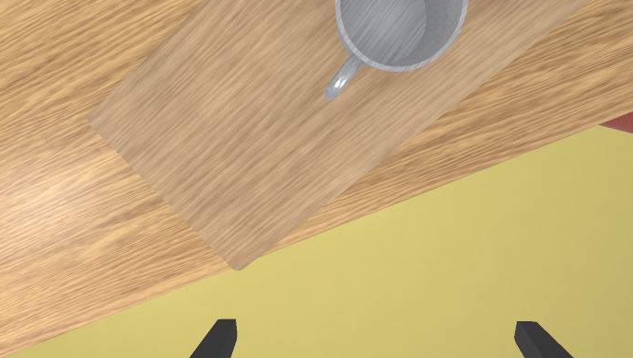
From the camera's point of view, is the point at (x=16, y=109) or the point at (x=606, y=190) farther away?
the point at (x=606, y=190)

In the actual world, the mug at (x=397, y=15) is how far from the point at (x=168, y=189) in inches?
10.5 inches

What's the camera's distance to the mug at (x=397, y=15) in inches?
13.2 inches

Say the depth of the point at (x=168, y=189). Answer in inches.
15.6 inches

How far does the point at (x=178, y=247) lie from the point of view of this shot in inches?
16.4 inches

